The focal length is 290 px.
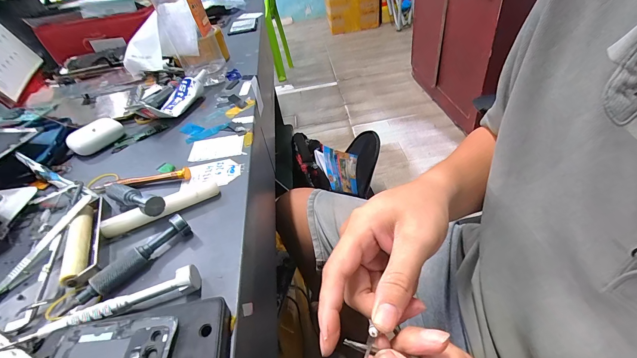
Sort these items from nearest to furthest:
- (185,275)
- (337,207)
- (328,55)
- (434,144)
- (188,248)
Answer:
(185,275)
(188,248)
(337,207)
(434,144)
(328,55)

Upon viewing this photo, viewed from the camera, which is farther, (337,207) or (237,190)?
(337,207)

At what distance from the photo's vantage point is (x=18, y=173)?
0.32 meters

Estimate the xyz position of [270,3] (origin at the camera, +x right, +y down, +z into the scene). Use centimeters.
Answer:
(-31.9, -117.8, 195.2)

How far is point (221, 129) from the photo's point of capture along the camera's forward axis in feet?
1.18

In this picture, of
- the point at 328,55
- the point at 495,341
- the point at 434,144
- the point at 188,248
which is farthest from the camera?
the point at 328,55

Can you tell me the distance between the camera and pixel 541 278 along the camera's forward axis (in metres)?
0.27

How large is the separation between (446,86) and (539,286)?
1.37m

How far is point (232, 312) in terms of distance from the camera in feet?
0.63

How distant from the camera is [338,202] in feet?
1.78

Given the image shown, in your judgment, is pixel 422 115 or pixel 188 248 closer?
pixel 188 248

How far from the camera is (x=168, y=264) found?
0.743 feet

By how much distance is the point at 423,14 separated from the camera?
148.2 centimetres

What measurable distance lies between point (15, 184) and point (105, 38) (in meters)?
0.38

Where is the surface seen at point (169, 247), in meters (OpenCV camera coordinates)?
(-0.121, 0.056, 0.236)

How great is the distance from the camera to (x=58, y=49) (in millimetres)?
577

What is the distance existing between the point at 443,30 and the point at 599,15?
4.380 feet

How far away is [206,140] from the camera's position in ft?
1.12

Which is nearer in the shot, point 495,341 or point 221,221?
point 221,221

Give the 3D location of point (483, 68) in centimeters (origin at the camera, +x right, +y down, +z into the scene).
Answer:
(67.9, -45.5, 119.6)

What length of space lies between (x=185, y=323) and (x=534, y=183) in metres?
0.31

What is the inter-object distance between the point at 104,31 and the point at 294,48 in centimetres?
219.7

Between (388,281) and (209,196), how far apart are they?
172mm
